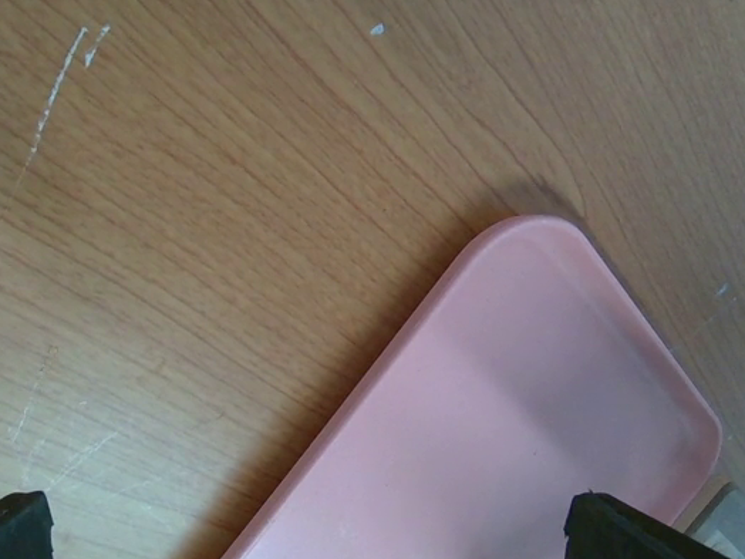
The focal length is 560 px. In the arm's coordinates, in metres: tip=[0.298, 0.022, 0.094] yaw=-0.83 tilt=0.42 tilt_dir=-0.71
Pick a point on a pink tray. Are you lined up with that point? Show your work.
Pink tray: pixel (526, 391)
Going straight down, the gripper lands at: (197, 348)
Gap right in the picture ~ 0.130 m
Gap up in the picture ~ -0.040 m
Picture right, in the arm's axes = (cos(yaw), sin(yaw)) = (cos(-0.83), sin(-0.83)) = (0.675, -0.738)
Picture up, in the arm's axes = (-sin(yaw), cos(yaw)) = (0.738, 0.675)
Move = gap right * picture right + gap up * picture up = 0.130 * (0.675, -0.738) + (-0.040) * (0.738, 0.675) = (0.058, -0.123) m
Target = tip + move = (0.298, 0.022) + (0.058, -0.123) = (0.356, -0.101) m
Length of the move = sqrt(0.058**2 + (-0.123)**2) = 0.136 m
Lined up (within 0.02 m)? 0.136 >= 0.02, so no
